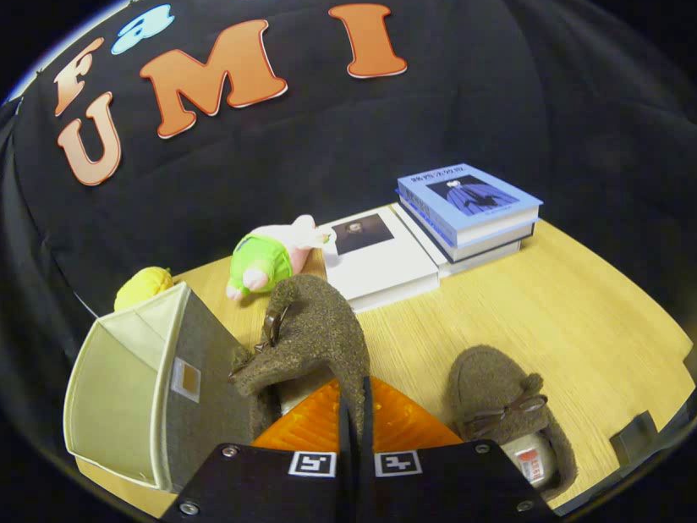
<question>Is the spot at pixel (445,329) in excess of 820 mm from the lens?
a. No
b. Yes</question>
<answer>a</answer>
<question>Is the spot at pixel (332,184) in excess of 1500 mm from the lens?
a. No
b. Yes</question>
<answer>a</answer>
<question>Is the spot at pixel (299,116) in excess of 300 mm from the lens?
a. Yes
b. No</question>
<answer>a</answer>
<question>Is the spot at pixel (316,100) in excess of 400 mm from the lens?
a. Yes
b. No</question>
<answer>a</answer>
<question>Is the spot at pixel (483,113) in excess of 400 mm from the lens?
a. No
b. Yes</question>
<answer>b</answer>
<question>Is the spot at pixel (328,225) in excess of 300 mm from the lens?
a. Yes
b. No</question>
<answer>a</answer>
